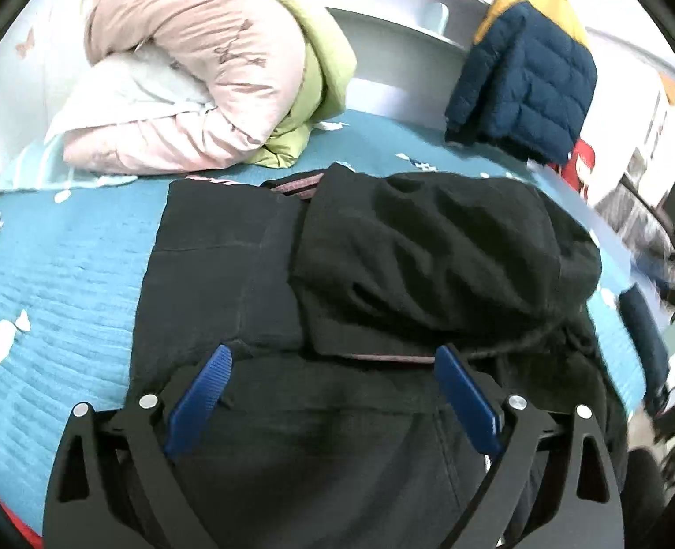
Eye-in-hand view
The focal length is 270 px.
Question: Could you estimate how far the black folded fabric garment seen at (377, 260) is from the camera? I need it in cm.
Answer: 18.8 cm.

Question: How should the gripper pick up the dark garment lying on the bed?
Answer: Pinch a fabric edge and lift slowly

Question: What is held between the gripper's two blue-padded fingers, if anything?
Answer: Nothing

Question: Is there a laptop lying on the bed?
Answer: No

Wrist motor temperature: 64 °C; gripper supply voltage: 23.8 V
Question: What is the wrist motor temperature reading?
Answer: 64 °C

